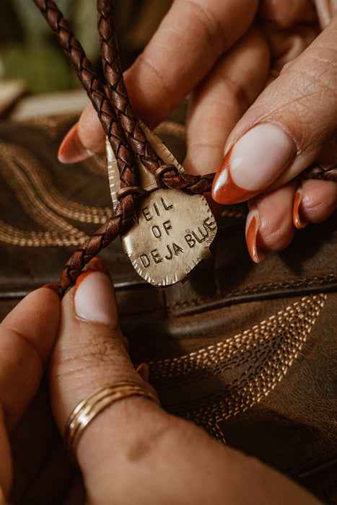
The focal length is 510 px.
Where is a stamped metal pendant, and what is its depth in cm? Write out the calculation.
Position in the image: (164, 226)
Edge pixels: (144, 128), (180, 279)
Apparent size = sqrt((180 - 144)^2 + (279 - 128)^2) = 155 px
Actual size ≈ 4.4 cm
Depth = focal length * actual size / apparent size = 510 * 4.4 / 155 = 14.5 cm
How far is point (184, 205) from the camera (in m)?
0.14
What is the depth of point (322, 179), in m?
0.15
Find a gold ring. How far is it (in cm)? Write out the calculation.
Position in the image: (97, 407)
Edge pixels: (64, 434), (137, 382)
Apparent size = sqrt((137 - 64)^2 + (434 - 382)^2) = 90 px
Actual size ≈ 2.1 cm
Depth = focal length * actual size / apparent size = 510 * 2.1 / 90 = 11.9 cm
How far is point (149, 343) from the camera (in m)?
0.15
